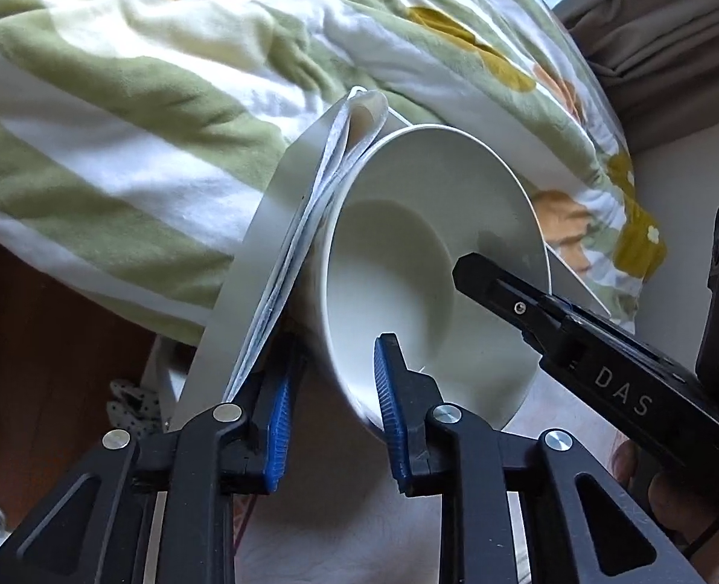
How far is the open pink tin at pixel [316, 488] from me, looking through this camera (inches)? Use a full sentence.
I can't find the open pink tin in this picture.
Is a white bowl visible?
Yes
